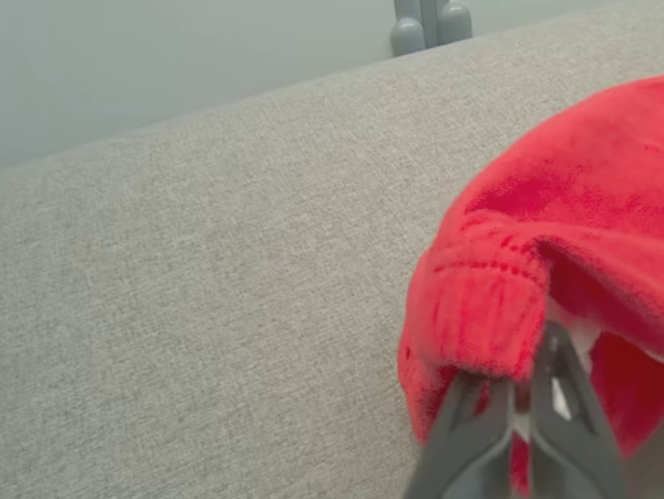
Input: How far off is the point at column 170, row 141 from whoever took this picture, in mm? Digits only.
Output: 382
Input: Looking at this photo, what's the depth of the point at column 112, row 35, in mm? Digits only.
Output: 627
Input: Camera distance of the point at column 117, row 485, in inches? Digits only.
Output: 8.8
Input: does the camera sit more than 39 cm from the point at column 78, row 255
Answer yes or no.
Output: no
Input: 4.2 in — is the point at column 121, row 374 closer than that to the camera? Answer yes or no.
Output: no
